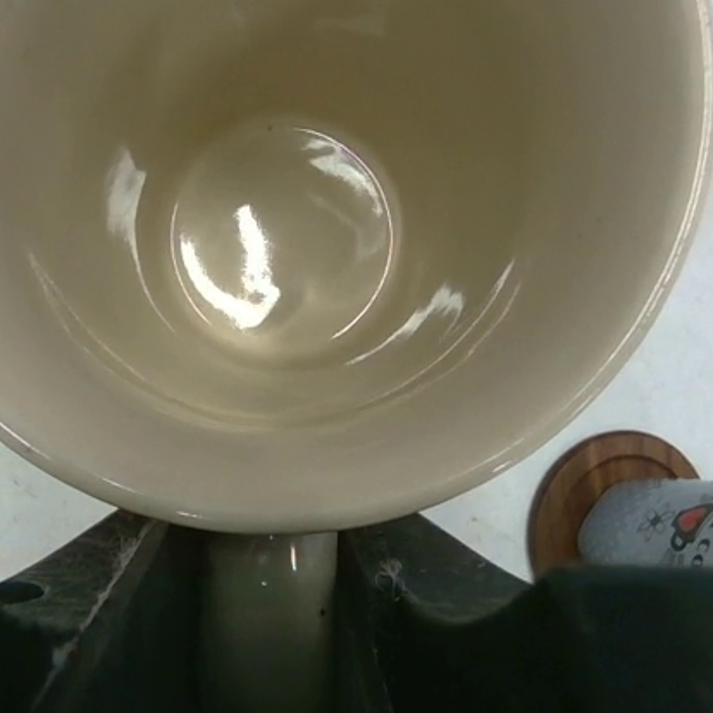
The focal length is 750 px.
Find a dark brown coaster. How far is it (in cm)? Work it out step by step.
Pixel: (620, 455)
Edge pixels: (528, 537), (665, 441)
Apparent size = √((665 − 528)² + (537 − 441)²) = 167 px
Real size ≈ 7.6 cm
Distance = focal length × real size / apparent size = 750 × 7.6 / 167 = 34.1 cm
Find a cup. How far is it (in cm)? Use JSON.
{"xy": [693, 524], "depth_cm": 25.2}
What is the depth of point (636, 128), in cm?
9.3
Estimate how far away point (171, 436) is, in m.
0.10
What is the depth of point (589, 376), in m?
0.08
